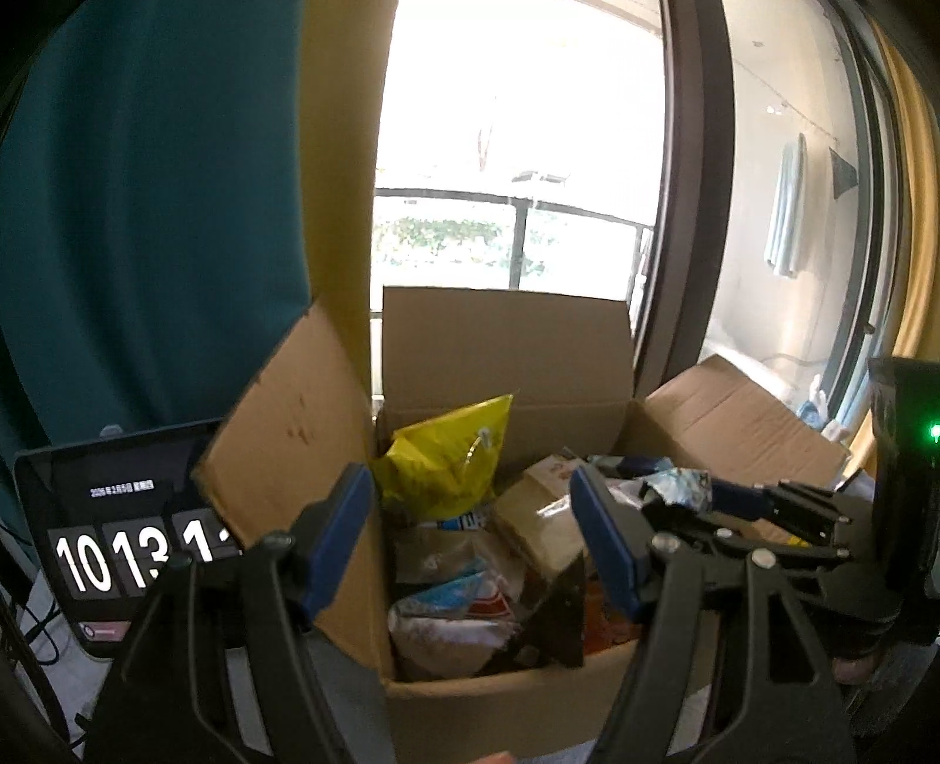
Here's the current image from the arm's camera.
dist the yellow bag at (x=446, y=458) to the open cardboard box at (x=505, y=364): 13.1 centimeters.
depth to the yellow bag at (x=446, y=458): 24.0 centimeters.
the yellow bag at (x=446, y=458) measured width: 9.4 centimeters.
